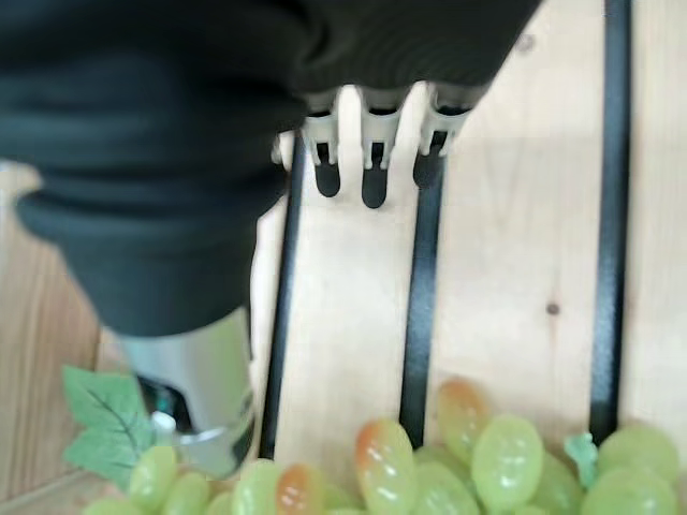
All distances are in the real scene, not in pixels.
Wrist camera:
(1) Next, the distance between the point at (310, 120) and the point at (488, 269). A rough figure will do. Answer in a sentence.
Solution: That's roughly 10 cm.
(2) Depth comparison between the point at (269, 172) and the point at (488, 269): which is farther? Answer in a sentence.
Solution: The point at (488, 269) is the farther one.
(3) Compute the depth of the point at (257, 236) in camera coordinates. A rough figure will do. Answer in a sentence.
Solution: The depth is 7 cm.
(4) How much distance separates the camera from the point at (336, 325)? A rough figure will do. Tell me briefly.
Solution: Somewhere near 18 cm.
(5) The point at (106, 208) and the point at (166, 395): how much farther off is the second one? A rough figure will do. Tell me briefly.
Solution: Roughly 2 cm farther from the camera.
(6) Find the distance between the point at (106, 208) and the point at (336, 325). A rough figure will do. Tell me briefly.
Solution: roughly 14 cm
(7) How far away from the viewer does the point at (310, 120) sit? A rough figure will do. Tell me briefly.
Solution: Maybe 12 cm.
